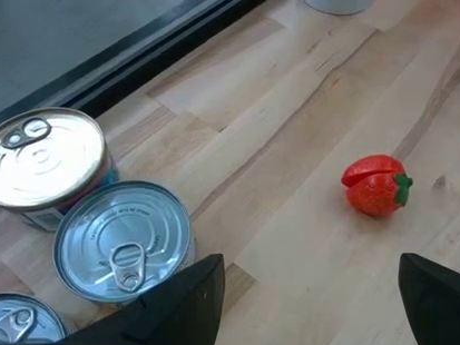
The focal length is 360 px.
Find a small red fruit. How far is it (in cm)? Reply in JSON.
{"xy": [373, 165], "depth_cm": 26.5}
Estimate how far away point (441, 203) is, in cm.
29.7
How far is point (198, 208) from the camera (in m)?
0.282
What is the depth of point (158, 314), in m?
0.067
